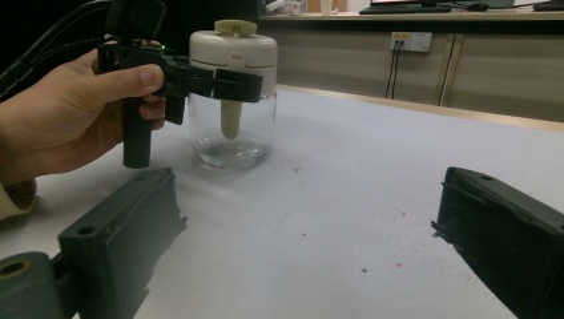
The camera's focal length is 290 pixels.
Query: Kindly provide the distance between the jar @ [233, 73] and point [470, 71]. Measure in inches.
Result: Around 54.3 in, point to point.
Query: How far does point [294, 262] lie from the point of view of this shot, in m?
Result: Close to 0.181 m.
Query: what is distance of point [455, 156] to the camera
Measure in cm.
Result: About 28.8 cm from the camera.
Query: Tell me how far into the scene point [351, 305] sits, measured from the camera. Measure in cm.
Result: Estimated at 15.4 cm.
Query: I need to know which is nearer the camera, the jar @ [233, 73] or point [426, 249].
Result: The nearer one is point [426, 249].
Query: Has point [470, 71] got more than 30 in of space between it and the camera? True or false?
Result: True
